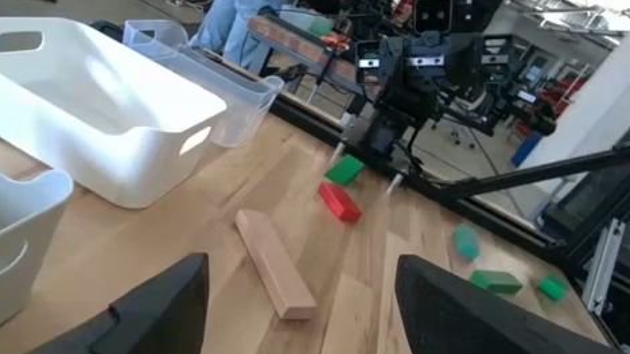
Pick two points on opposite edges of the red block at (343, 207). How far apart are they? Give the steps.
Real size ≈ 6.4 cm
Edge pixels: (323, 182), (354, 221)
Apparent size = sqrt((354 - 323)^2 + (221 - 182)^2) = 50 px
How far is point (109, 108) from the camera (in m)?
0.467
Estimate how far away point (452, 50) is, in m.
0.531
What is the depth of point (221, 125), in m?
0.534
